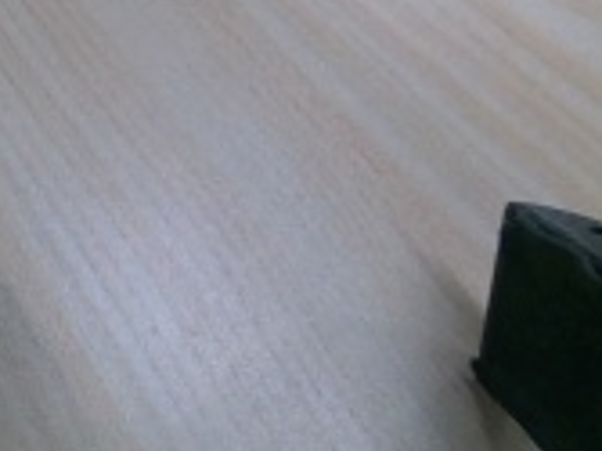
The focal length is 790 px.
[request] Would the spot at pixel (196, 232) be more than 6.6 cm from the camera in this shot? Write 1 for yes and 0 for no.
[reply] 1
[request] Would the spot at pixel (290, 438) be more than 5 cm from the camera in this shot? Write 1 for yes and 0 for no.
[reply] 1
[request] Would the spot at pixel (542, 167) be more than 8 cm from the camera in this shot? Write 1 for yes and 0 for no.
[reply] 1
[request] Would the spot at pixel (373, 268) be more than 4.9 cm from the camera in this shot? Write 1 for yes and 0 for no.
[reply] 1
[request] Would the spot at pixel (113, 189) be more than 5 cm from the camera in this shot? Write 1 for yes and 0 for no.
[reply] 1
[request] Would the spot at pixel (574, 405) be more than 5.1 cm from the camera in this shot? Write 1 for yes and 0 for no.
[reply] 1
